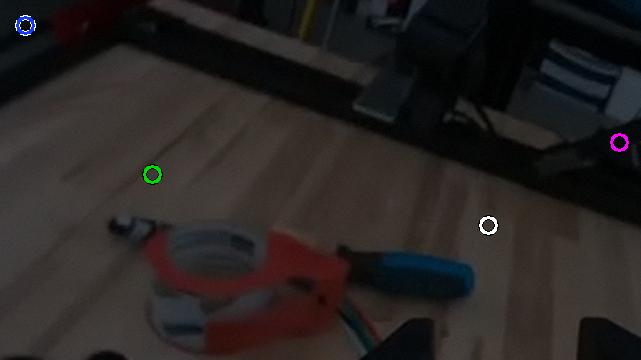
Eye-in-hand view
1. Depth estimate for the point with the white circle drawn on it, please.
roughly 663 mm
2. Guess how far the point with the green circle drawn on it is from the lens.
roughly 623 mm
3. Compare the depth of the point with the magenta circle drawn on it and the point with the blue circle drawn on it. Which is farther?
the point with the blue circle drawn on it
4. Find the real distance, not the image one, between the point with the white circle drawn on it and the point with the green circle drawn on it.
roughly 327 mm
